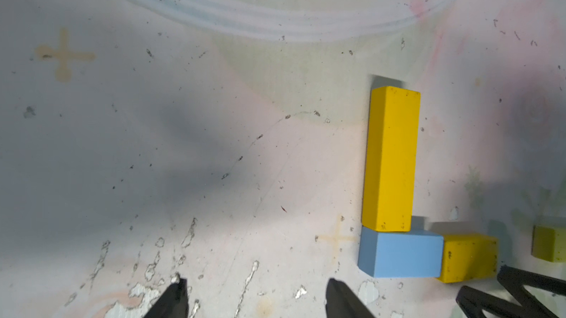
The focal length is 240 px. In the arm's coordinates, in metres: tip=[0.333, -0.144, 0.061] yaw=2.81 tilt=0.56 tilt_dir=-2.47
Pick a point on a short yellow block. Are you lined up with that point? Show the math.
Short yellow block: at (469, 258)
Spot straight below the gripper: (231, 239)
Error right in the picture ≈ 0.179 m
Error up in the picture ≈ -0.028 m
Picture right, in the arm's axes = (cos(yaw), sin(yaw)) = (cos(2.81), sin(2.81)) = (-0.946, 0.326)
Picture up, in the arm's axes = (-sin(yaw), cos(yaw)) = (-0.326, -0.946)
Move = error right × picture right + error up × picture up = 0.179 × (-0.946, 0.326) + (-0.028) × (-0.326, -0.946) = (-0.160, 0.085) m
Target = tip + move = (0.333, -0.144) + (-0.160, 0.085) = (0.173, -0.059) m
Length of the move = √((-0.160)² + 0.085²) = 0.181 m
Lined up (within 0.02 m)? 0.181 ≥ 0.02, so no
